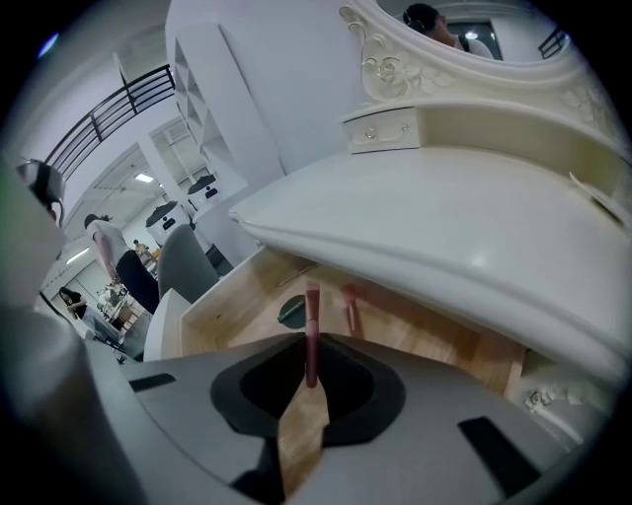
Distance of the point at 280,150 from the lens? [m]
Maybe 0.743 m.
Work out how far the point at 321,260 is from the camera's viewpoint. [m]
Its depth is about 0.097 m.
Guess how far the point at 327,184 is from the lens. [m]
The depth is 0.174 m.
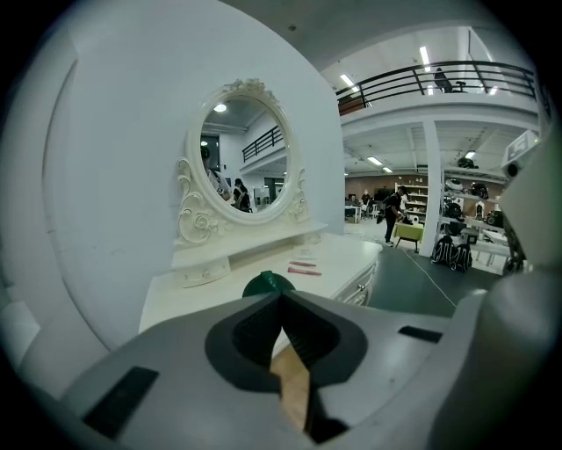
Distance of the point at 348,218 from the lens? [m]
Maybe 5.036 m.
Work out how far the point at 262,105 is from the camera's viewpoint. [m]
Its depth is about 0.539 m.
Guess how far the point at 183,162 is from the lens. [m]
The depth is 0.382 m.
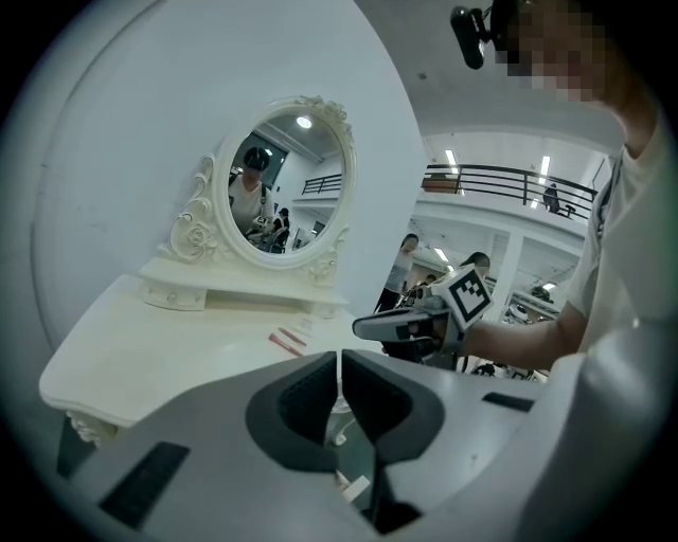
Distance of the point at 410,343 from the lens? [m]
Maybe 0.192 m.
Work out how far the point at 372,323 is from the camera's viewpoint. [m]
Its depth is about 0.206 m.
Guess how far the point at 270,357 is from the lens. [m]
The depth is 0.340 m.
